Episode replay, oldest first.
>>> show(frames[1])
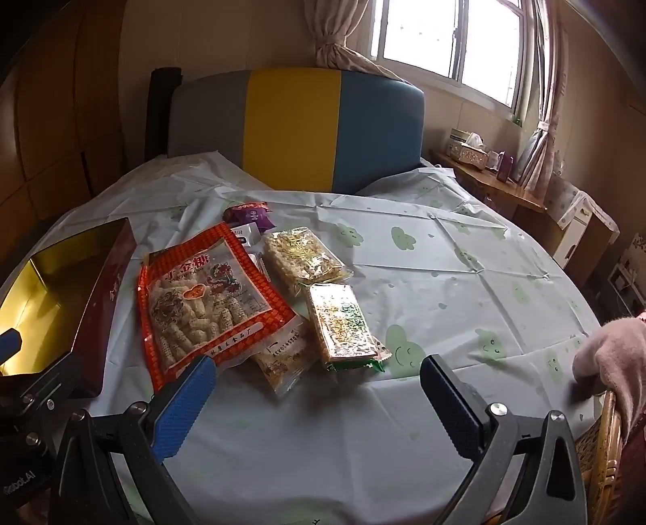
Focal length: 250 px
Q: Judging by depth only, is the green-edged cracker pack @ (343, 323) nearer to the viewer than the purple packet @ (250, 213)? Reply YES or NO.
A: YES
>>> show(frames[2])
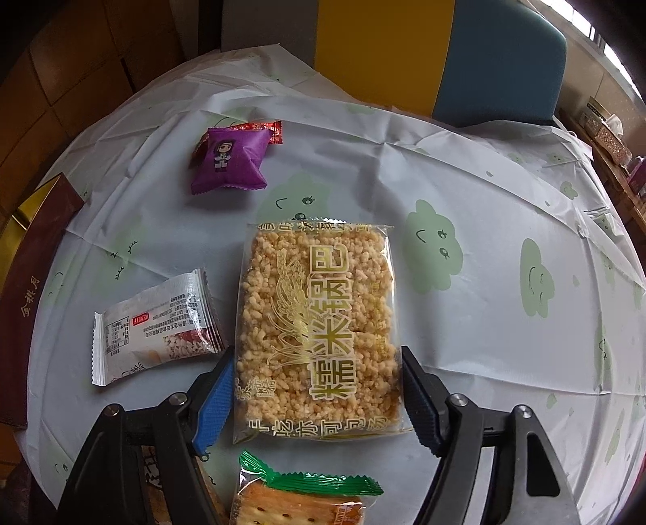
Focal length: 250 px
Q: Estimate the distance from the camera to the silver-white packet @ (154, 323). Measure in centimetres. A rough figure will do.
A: 11 centimetres
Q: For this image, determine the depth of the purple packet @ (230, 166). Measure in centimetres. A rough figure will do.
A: 14 centimetres
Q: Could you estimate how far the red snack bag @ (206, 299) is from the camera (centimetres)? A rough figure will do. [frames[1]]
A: 22 centimetres
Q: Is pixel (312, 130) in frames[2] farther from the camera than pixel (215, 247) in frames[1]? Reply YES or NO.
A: NO
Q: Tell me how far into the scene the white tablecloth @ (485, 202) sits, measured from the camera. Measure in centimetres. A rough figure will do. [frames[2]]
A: 16 centimetres
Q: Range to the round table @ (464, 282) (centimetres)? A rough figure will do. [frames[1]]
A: 33 centimetres
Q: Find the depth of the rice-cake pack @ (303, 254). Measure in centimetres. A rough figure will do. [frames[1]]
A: 31 centimetres
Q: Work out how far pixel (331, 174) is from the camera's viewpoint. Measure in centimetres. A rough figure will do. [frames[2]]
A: 17 centimetres
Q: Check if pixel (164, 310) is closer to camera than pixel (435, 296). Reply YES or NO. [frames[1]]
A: YES
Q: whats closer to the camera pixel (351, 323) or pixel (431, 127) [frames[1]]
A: pixel (351, 323)
